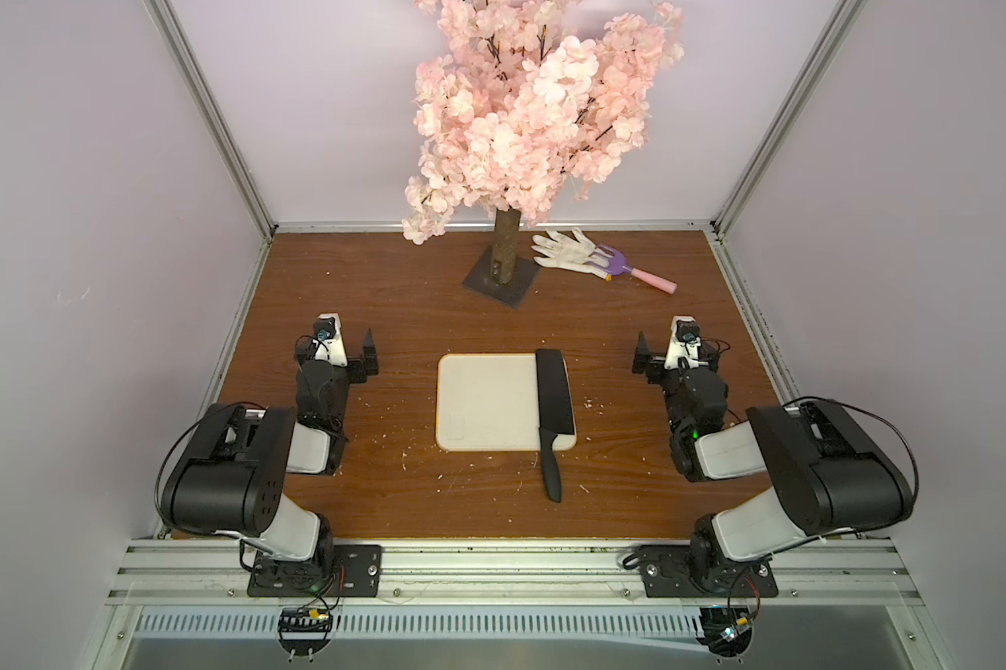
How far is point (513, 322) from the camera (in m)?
1.06
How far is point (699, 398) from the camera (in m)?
0.70
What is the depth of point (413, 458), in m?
0.87
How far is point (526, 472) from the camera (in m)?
0.85
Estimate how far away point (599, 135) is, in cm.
77.0
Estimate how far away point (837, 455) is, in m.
0.51
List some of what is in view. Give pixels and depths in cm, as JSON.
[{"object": "pink cherry blossom tree", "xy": [516, 110], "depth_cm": 61.7}, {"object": "white work glove", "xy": [552, 248], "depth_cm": 118.7}, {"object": "aluminium front rail", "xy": [844, 570], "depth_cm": 75.8}, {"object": "purple pink garden rake", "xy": [618, 265], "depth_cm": 113.6}]
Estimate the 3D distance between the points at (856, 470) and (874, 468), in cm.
1.9
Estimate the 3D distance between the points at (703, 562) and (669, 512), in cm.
14.3
